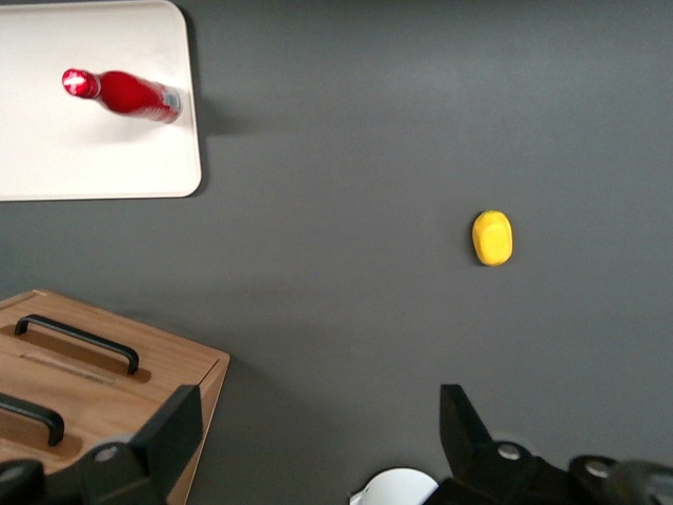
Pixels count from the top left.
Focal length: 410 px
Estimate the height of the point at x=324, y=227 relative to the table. It's 0.0 inches up.
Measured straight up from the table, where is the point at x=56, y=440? It's 10.8 inches up.
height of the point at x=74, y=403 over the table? Its height is 8.4 inches.
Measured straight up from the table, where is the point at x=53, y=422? It's 10.8 inches up.
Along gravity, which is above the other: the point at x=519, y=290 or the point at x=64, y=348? The point at x=64, y=348 is higher.
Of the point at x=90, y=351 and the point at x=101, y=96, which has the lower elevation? It's the point at x=90, y=351.
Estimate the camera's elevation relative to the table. It's 23.8 inches up.
